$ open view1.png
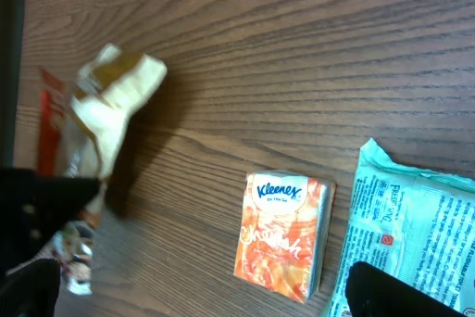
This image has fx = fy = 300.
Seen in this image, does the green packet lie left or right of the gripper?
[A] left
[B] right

B

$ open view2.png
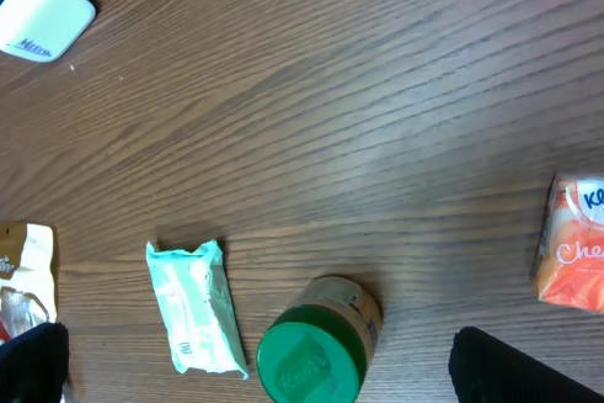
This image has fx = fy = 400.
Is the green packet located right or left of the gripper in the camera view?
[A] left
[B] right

A

